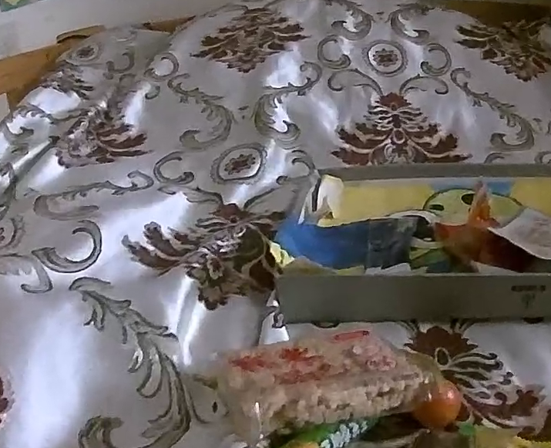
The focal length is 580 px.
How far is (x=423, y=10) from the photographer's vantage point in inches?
34.80

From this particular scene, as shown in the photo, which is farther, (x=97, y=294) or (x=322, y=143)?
(x=322, y=143)

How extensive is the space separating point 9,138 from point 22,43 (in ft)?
2.350

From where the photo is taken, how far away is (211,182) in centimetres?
61.4

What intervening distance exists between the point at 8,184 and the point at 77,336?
0.270 meters

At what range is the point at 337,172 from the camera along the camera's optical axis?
0.596 m

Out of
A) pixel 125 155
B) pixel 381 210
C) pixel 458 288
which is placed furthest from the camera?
pixel 125 155

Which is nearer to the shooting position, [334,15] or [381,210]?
[381,210]

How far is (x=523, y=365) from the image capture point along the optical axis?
0.327 m

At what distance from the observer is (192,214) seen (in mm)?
552

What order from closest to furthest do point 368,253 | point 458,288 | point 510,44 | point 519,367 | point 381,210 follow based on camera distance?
point 519,367, point 458,288, point 368,253, point 381,210, point 510,44

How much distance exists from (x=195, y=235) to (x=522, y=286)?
292 mm

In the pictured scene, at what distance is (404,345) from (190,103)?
0.484 meters

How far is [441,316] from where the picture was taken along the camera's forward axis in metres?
0.368

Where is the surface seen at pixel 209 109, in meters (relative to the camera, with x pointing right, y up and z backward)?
(-0.084, 0.149, -0.721)

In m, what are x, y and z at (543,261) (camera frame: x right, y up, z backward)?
(0.185, -0.019, -0.366)

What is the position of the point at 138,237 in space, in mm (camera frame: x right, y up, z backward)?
(-114, -9, -470)

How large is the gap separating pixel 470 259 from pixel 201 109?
0.434 m

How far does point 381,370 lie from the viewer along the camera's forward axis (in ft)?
0.898

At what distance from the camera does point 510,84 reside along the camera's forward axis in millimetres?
756

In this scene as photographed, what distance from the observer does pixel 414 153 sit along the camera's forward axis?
68.9cm

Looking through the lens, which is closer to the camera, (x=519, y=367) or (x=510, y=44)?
(x=519, y=367)

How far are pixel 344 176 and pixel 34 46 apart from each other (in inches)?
38.25
